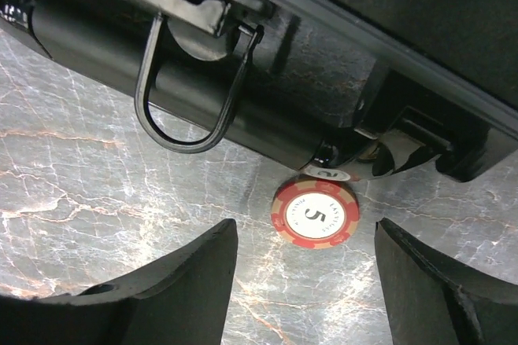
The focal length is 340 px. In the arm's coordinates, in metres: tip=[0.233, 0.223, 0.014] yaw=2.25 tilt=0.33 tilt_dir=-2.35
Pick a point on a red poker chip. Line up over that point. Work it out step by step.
Red poker chip: at (314, 205)
Spot straight below the gripper: (306, 217)
Gap right in the picture ~ 0.004 m
Gap up in the picture ~ 0.007 m
Picture right, in the arm's axes = (cos(yaw), sin(yaw)) = (cos(2.25), sin(2.25)) = (-0.628, 0.778)
Picture up, in the arm's axes = (-sin(yaw), cos(yaw)) = (-0.778, -0.628)
Move = gap right * picture right + gap up * picture up = 0.004 * (-0.628, 0.778) + 0.007 * (-0.778, -0.628) = (-0.008, -0.001) m
New position = tip + move = (0.233, 0.223) + (-0.008, -0.001) = (0.225, 0.222) m
Length of the move = sqrt((-0.008)**2 + (-0.001)**2) = 0.008 m
Already lined up (within 0.02 m)? 0.008 < 0.02, so yes
